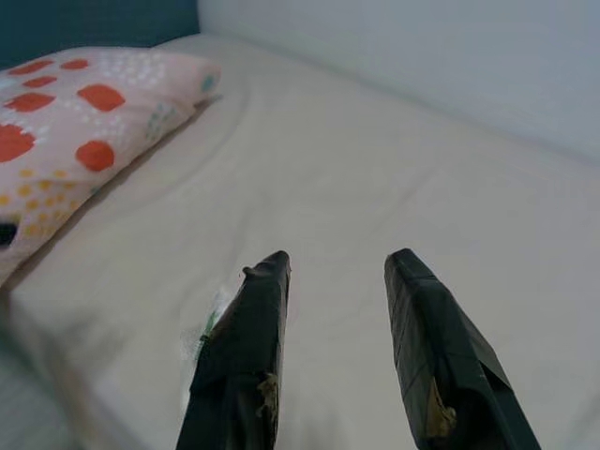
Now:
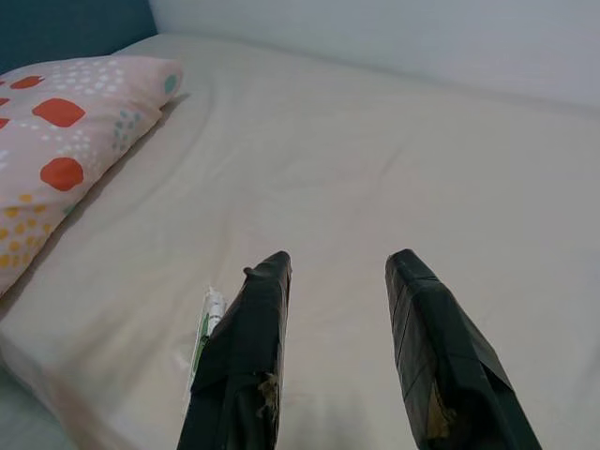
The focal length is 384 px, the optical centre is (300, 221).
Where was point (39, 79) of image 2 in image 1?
[88, 63]
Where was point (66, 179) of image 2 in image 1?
[97, 161]
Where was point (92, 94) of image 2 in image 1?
[134, 84]
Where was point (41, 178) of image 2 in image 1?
[76, 157]
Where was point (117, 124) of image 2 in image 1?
[153, 115]
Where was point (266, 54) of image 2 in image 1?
[302, 68]
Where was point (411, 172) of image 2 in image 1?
[427, 203]
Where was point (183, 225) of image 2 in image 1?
[201, 221]
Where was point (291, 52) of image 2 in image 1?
[326, 69]
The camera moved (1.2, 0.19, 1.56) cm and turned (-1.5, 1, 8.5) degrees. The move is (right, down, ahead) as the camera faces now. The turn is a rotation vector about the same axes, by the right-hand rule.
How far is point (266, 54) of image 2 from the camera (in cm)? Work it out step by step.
Same point in image 1: (302, 68)
Lens distortion: small
Without the rotation = (302, 68) rotated by (1.5, -1, -8.5) degrees = (272, 58)
Shift in x = 272 - 266 = 6 px, too small to triangulate
Estimated depth ≈ 93.9 cm
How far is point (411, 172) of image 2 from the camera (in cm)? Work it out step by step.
Same point in image 1: (427, 203)
Lens distortion: small
Without the rotation = (427, 203) rotated by (1.5, -1, -8.5) degrees = (415, 175)
Shift in x = 415 - 411 = 4 px, too small to triangulate
Estimated depth ≈ 61.1 cm
